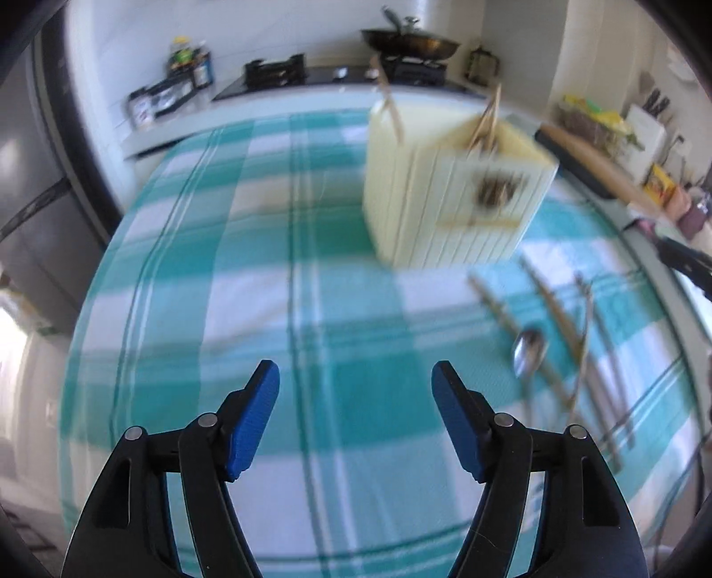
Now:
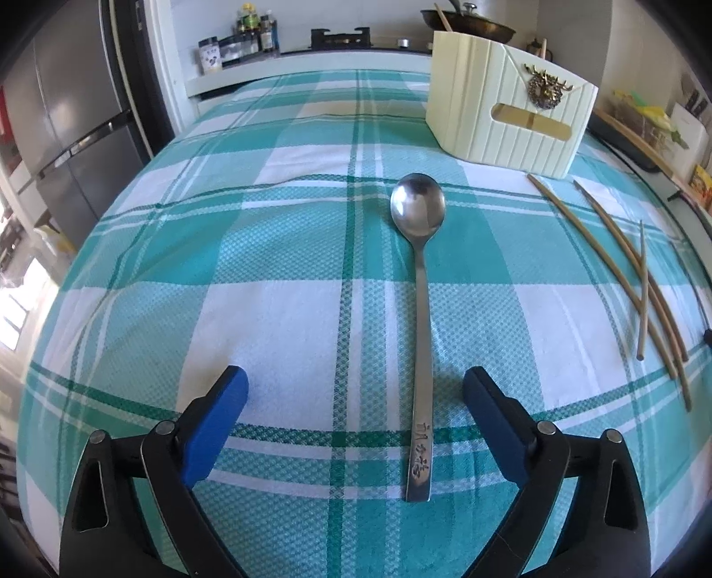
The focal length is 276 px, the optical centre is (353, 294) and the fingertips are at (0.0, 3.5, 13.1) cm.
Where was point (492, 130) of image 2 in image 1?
[432, 244]
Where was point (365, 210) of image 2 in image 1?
[309, 379]
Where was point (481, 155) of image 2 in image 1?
[421, 265]
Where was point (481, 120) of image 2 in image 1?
[421, 236]
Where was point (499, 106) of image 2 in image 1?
[440, 218]
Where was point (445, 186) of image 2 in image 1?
[381, 329]
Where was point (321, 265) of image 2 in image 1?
[282, 441]
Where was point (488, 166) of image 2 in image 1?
[428, 271]
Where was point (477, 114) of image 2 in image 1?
[416, 233]
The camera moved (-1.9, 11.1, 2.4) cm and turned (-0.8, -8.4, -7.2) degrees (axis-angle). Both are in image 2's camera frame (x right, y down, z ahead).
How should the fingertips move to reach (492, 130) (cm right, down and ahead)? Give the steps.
Match in image 1: (432, 244)
Lens distortion: too large to triangulate
Depth by eye ≈ 19.1 cm
Right of the camera ≈ 12.4 cm
Down from the camera ≈ -14.6 cm
From the fingertips = (right, down, depth) - fingertips = (12.4, -14.6, 19.1) - (0.0, 3.5, 13.1) = (12.4, -18.1, 6.0) cm
Would closing now pinch that exact spot? no
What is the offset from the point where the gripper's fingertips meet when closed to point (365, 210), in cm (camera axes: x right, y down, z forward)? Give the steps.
Match in image 1: (309, 379)
Lens distortion: small
Without the rotation = (309, 379) rotated by (0.8, 8.4, 7.2) degrees = (340, 370)
Shift in y = 370 - 210 = 160 px
Pixels from centre = 370 - 294 = 76 px
Depth = (focal length · move down - pixels from centre · move ahead) / shift = (276 · 11.1 - 76 · 2.4) / 160 = (3063.6 - 182.4) / 160 = 2881.2 / 160 = 18.0 cm
Right of the camera ≈ 0.8 cm
Down from the camera ≈ -5.7 cm
From the fingertips = (right, down, depth) - fingertips = (0.8, -5.7, 18.0) - (0.0, 3.5, 13.1) = (0.8, -9.2, 4.9) cm
Would closing now pinch that exact spot? no
